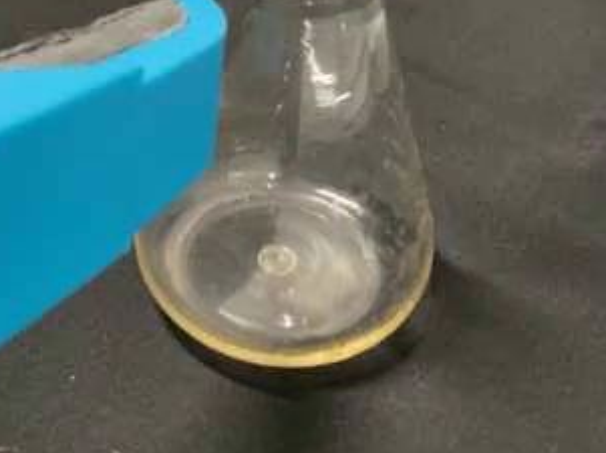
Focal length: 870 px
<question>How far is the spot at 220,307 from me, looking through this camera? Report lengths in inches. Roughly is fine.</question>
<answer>Close to 9 inches.</answer>
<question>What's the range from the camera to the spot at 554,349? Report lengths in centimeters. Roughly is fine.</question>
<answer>Close to 24 centimeters.</answer>
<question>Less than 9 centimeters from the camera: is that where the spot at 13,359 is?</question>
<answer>No.</answer>
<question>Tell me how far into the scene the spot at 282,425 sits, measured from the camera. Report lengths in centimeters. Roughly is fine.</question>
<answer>22 centimeters from the camera.</answer>
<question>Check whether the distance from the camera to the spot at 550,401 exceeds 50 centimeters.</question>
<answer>No.</answer>
